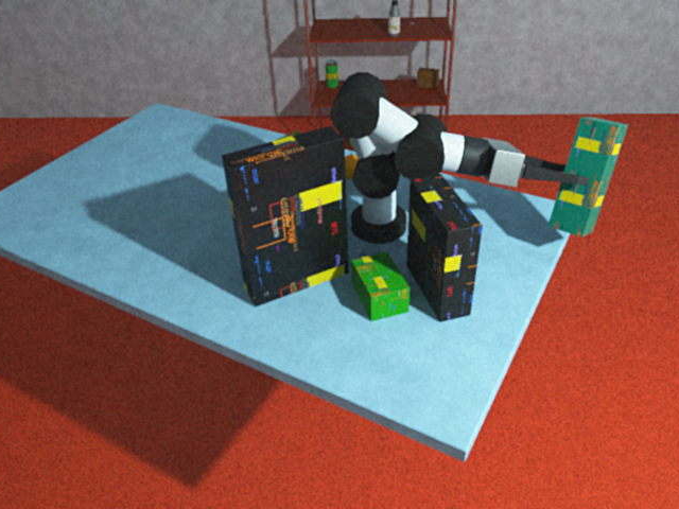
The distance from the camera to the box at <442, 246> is 1012 mm.
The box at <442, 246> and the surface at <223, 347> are 419 mm apart.
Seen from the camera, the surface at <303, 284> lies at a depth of 1177 mm.
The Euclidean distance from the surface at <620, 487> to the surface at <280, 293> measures 1226 mm.
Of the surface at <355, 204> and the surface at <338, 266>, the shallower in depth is the surface at <338, 266>.
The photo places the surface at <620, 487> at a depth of 1749 mm.
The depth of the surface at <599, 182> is 1117 mm.
